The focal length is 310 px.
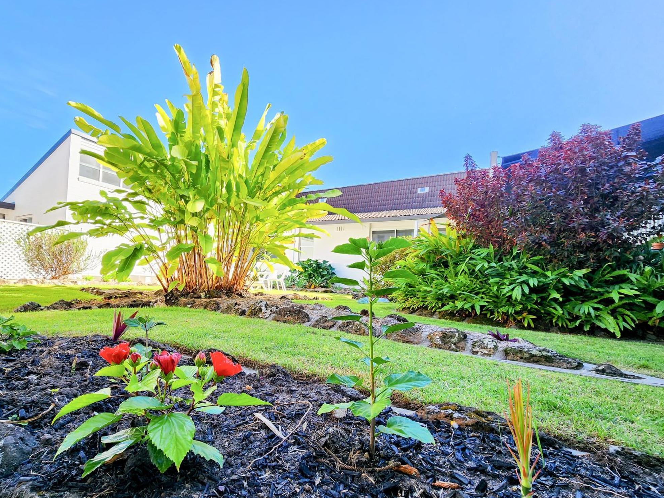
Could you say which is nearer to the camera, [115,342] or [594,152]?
[115,342]

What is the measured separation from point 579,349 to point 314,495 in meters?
2.91

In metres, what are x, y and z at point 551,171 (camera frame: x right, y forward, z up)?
(2.86, 4.05, 1.01)

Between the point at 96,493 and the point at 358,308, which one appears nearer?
the point at 96,493

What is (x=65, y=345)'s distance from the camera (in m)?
1.75

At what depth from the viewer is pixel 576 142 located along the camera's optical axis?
399 centimetres

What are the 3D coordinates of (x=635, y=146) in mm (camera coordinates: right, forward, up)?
(3831, 3927, 1295)

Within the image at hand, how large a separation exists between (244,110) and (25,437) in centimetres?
370

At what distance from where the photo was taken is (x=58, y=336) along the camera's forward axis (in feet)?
6.85

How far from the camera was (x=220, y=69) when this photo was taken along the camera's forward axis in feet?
15.5

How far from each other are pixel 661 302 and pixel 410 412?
3.58 m

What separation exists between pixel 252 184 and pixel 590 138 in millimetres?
4387

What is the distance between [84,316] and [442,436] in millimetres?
3283

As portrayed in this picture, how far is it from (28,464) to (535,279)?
427 cm

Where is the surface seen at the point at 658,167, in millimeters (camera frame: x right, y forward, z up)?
(3802, 3624, 950)

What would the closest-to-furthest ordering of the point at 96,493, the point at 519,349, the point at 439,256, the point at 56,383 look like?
1. the point at 96,493
2. the point at 56,383
3. the point at 519,349
4. the point at 439,256

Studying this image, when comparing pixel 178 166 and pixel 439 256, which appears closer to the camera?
pixel 178 166

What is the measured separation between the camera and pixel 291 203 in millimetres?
4153

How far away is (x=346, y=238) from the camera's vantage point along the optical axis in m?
12.0

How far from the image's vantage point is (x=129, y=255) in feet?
10.1

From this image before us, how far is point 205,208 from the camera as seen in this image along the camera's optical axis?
12.1ft

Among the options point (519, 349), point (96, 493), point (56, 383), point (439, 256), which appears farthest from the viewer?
point (439, 256)

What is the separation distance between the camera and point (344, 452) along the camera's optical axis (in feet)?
2.82
